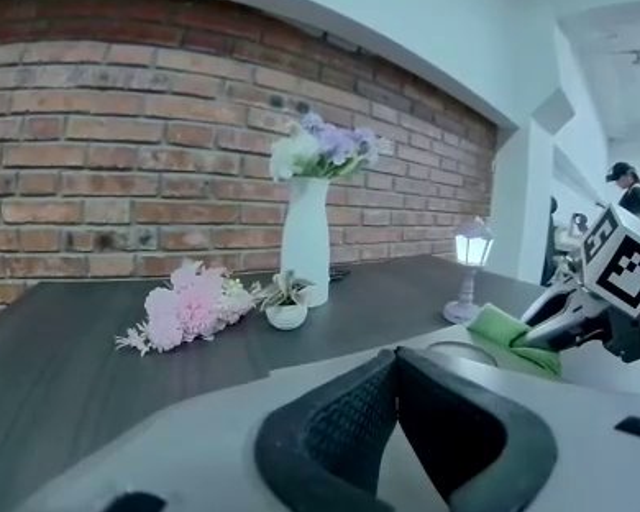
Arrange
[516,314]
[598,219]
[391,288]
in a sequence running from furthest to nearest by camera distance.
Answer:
1. [391,288]
2. [516,314]
3. [598,219]

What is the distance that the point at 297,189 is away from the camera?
1.420ft

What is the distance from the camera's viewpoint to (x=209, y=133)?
1.787 feet

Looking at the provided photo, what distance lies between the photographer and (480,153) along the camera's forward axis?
3.155ft

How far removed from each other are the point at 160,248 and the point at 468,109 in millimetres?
1252

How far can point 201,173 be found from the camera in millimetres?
561

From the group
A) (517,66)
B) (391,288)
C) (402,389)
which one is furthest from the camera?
(517,66)

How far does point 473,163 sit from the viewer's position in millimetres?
950

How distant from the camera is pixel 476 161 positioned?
961 millimetres

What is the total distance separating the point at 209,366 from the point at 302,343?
0.414 feet

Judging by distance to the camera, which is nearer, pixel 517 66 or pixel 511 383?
pixel 511 383

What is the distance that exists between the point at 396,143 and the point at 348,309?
23.58 inches

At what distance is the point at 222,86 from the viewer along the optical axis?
524 mm

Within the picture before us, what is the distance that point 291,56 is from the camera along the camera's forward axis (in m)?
0.560

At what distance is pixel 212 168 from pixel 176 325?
0.392 m

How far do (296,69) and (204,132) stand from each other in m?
0.293

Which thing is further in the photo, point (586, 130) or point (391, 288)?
point (586, 130)

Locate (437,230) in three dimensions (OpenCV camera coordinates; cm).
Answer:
(47.4, -9.9, 92.9)

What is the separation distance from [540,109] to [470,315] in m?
1.204

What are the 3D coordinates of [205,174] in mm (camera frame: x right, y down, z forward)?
(-274, -182, 566)

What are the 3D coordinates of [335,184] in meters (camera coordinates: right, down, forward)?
(0.041, -0.207, 0.705)

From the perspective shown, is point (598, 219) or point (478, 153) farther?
point (478, 153)

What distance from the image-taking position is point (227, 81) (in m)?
0.525
